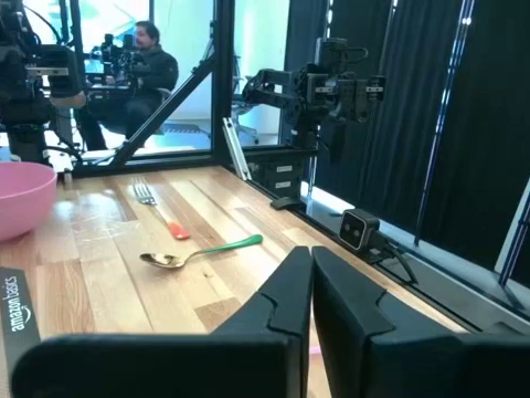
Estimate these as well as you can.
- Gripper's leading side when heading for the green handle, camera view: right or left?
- Left
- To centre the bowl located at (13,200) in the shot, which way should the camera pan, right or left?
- Left
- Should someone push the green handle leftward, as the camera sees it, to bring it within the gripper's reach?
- No
